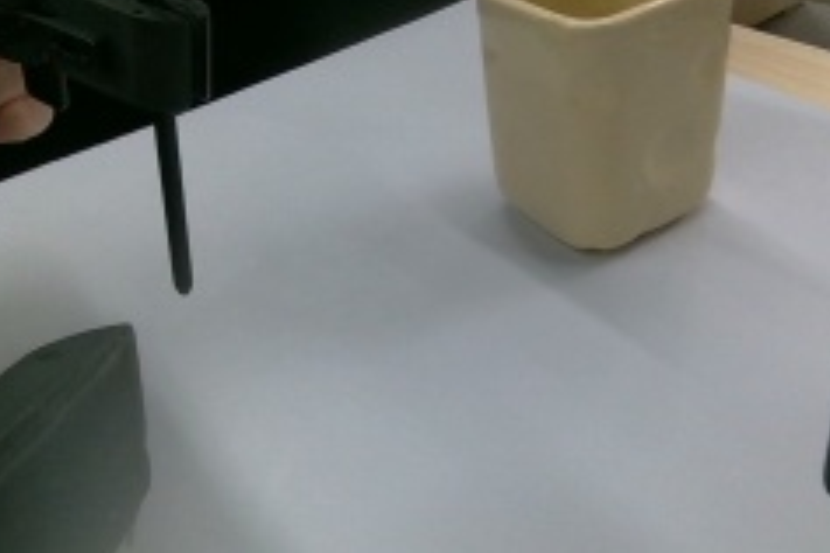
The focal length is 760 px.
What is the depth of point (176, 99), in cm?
18.7
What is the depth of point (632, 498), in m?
0.248
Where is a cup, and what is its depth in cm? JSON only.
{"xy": [604, 36], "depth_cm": 27.1}
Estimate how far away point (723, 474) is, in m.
0.249
